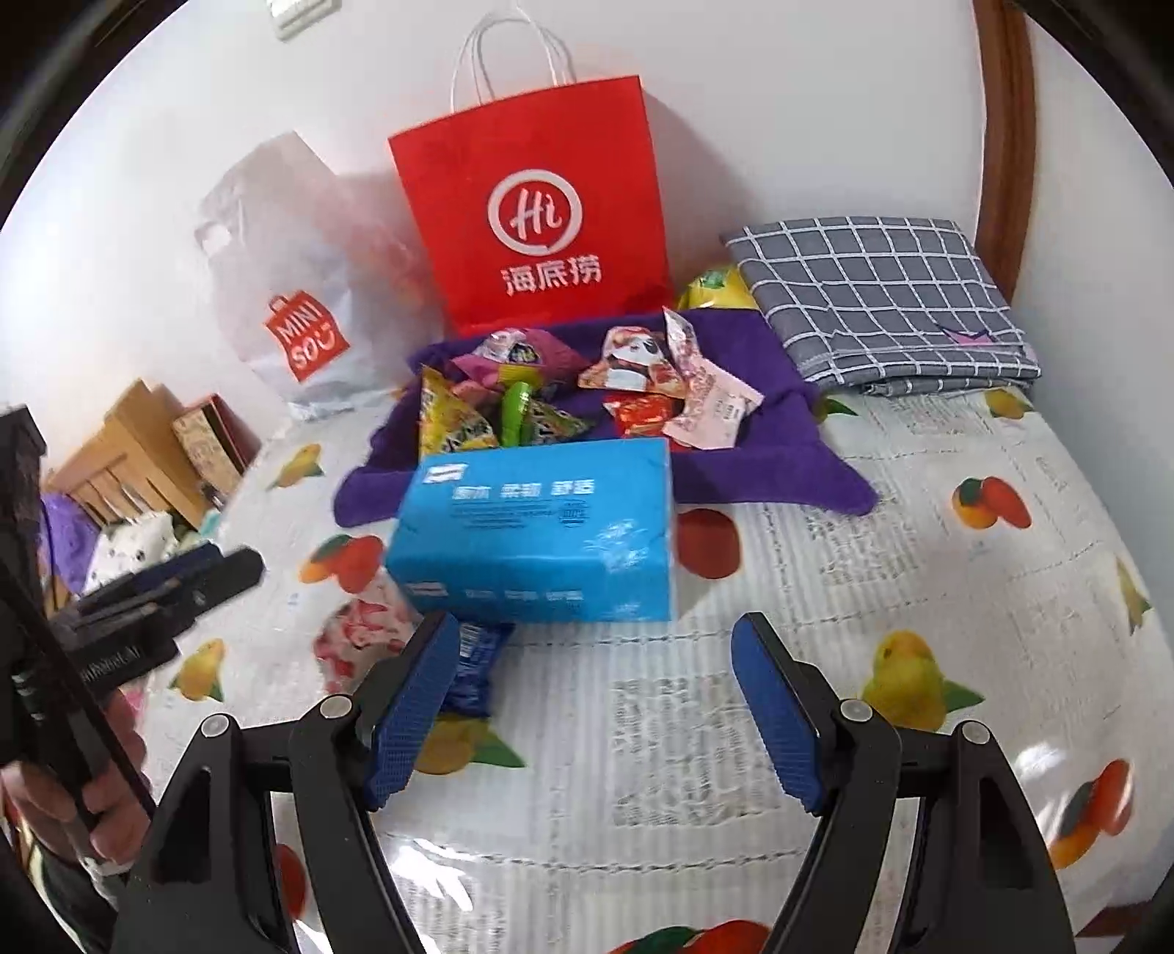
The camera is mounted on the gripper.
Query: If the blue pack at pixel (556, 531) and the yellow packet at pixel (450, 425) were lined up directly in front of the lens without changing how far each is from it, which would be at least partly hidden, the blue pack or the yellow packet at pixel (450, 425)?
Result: the yellow packet
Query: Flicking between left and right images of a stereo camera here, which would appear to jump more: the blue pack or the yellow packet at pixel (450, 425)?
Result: the blue pack
